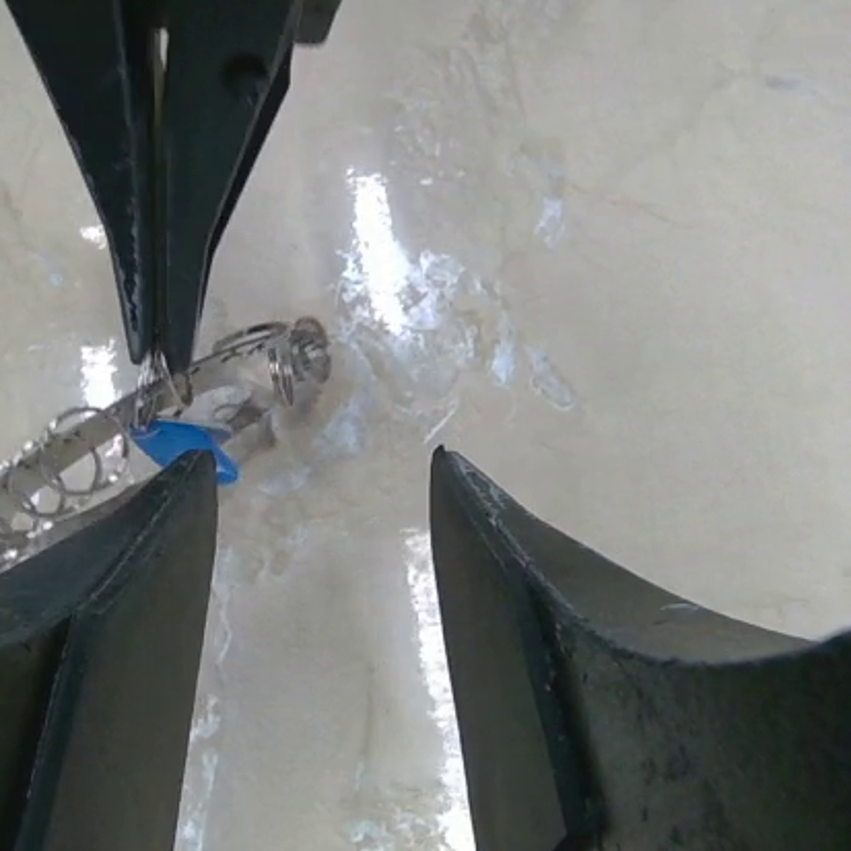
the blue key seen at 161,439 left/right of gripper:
left
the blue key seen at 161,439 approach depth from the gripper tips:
0.033 m
